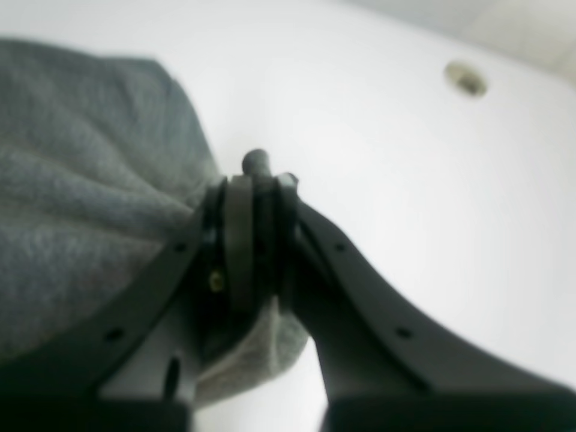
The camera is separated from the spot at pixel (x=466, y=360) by 6 cm.
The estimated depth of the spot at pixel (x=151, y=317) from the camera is 6 cm.
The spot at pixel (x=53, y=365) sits 5 cm from the camera.
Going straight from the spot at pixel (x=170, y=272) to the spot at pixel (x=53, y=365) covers 3 cm.
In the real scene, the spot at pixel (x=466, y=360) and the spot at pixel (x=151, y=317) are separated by 6 cm, point to point.
